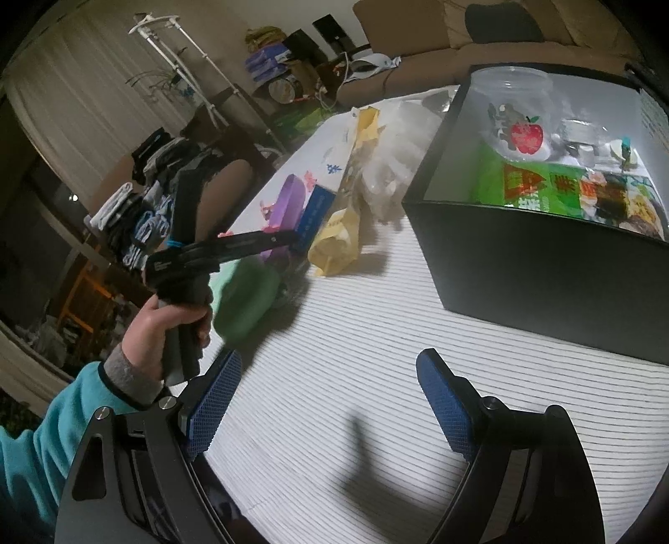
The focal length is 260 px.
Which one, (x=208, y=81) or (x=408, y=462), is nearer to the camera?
(x=408, y=462)

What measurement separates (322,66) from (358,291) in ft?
4.42

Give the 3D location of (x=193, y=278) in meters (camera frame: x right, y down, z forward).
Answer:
(-0.124, -0.001, 0.216)

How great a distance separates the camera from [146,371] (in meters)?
0.20

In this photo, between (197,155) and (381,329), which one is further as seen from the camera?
(197,155)

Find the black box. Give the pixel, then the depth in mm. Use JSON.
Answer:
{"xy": [544, 260], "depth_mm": 101}

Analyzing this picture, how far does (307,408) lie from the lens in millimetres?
226

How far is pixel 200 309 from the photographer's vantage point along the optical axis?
0.22 m

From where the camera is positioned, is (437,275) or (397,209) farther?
(397,209)

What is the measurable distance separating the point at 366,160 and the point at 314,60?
192.6cm

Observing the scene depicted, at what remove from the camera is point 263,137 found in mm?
1407

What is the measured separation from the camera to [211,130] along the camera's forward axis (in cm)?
116.5

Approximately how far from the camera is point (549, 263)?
0.10 meters

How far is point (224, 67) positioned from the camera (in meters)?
1.34

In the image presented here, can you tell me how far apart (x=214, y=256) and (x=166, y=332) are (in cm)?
8.7

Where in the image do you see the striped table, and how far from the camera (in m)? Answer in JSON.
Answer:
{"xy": [355, 355], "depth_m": 0.235}

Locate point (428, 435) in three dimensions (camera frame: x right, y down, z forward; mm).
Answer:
(75, 117, 158)

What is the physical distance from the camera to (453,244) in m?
0.14

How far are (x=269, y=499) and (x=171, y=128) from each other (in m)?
1.84
